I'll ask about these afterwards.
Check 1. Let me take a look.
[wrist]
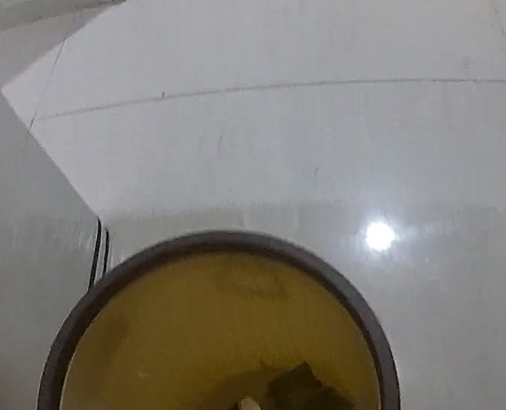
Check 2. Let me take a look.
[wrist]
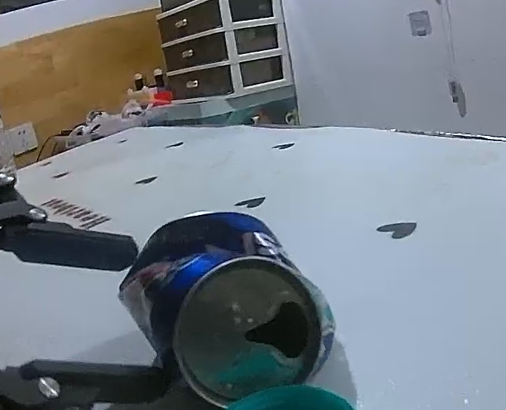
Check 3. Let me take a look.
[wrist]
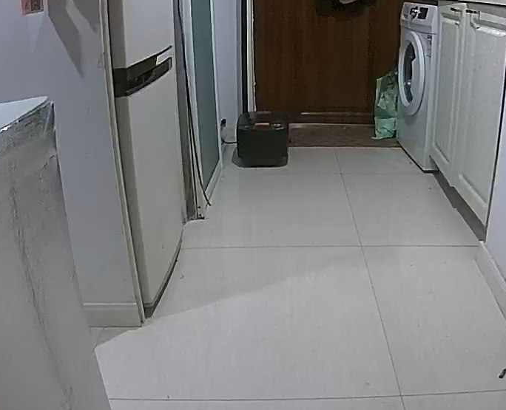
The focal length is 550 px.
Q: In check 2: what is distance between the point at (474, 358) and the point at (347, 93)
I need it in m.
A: Around 1.270 m.
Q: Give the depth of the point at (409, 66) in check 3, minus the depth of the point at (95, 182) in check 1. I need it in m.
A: 1.898 m.
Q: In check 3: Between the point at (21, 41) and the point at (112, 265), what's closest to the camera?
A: The point at (21, 41).
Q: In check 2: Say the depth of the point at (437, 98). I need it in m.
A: Around 1.180 m.
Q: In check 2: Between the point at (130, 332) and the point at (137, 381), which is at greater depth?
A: The point at (130, 332).
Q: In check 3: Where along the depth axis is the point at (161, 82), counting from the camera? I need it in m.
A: Around 1.625 m.
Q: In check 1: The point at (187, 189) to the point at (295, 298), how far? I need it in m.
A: Around 0.364 m.
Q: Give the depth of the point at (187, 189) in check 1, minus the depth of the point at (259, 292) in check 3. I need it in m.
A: -0.888 m.
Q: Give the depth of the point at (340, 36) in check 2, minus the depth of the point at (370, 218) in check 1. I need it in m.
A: 0.678 m.
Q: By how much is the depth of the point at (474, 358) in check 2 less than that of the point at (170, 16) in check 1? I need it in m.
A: 0.786 m.
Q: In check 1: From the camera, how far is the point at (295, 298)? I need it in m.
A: Around 0.428 m.
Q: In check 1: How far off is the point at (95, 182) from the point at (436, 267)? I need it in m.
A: Around 0.495 m.
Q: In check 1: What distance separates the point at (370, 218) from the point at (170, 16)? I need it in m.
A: Around 0.565 m.
